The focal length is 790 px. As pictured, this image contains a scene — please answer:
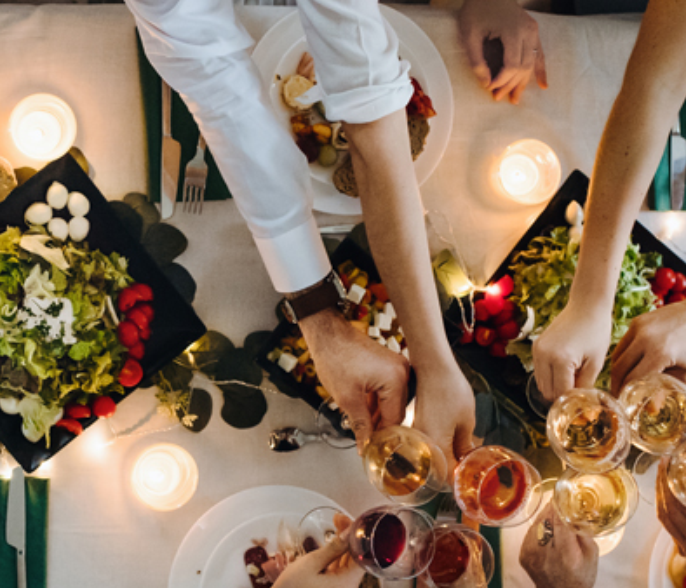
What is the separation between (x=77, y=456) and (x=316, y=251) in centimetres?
56

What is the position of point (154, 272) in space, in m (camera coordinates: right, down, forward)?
(-0.32, -0.04, 1.35)

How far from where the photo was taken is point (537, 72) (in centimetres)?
142

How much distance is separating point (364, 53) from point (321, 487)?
746 mm

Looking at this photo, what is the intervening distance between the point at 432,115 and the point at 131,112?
54 cm

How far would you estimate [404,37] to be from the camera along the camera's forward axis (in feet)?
4.53

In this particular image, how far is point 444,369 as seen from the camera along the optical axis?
1.24 meters

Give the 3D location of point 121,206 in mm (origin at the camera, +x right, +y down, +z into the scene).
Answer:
(-389, -156, 1402)

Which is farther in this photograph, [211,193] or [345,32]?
[211,193]

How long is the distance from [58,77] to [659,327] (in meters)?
1.13

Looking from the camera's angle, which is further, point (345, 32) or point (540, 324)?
point (540, 324)

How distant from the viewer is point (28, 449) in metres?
1.32

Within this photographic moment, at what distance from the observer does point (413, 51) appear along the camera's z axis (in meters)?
1.38

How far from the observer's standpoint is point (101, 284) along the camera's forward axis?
4.32 feet

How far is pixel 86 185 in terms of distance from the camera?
4.42 ft

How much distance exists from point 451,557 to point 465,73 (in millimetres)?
846

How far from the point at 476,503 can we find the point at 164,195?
744 millimetres

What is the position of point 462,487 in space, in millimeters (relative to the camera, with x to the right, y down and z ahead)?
(187, 303, 1224)

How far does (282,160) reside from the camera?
1271 mm

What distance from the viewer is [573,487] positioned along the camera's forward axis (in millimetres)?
1239

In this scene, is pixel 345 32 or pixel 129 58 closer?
pixel 345 32
